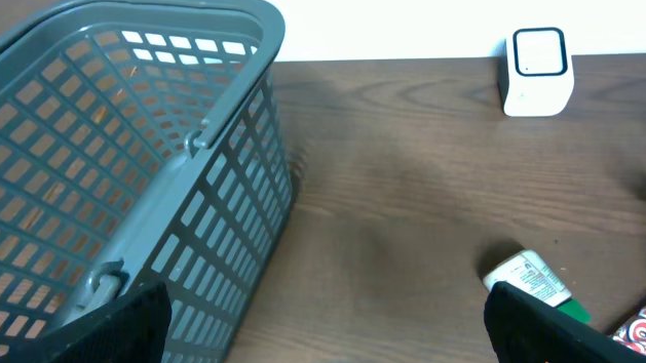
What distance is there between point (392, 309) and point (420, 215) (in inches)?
5.27

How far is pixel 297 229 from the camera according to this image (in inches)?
19.05

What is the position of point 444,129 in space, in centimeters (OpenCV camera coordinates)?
(19.6, -8.4, 53.9)

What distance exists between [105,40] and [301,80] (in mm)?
344

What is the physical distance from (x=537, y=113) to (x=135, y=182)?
2.081 feet

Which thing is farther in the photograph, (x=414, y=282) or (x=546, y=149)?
(x=546, y=149)

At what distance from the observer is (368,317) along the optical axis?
40.5 centimetres

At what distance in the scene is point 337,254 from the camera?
17.85 inches

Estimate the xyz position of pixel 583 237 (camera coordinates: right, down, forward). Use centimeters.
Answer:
(33.0, 7.1, 41.6)

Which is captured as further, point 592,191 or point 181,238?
point 592,191

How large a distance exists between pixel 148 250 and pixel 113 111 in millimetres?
325

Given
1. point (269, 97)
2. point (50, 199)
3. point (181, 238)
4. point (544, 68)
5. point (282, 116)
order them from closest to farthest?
point (181, 238) < point (269, 97) < point (50, 199) < point (544, 68) < point (282, 116)

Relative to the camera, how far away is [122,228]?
49.3 cm

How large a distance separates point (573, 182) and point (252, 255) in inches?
17.48

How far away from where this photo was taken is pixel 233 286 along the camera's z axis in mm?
352

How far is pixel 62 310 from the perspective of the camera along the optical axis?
1.391 ft

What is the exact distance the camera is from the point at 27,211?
0.367 metres

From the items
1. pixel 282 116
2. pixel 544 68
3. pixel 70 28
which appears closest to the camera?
pixel 70 28

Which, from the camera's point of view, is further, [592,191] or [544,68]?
[544,68]

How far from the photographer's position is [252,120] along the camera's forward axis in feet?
0.954

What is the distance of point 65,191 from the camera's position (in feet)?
1.328

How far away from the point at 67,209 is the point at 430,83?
1.926ft

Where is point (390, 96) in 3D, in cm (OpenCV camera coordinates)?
(12.1, -15.1, 59.6)
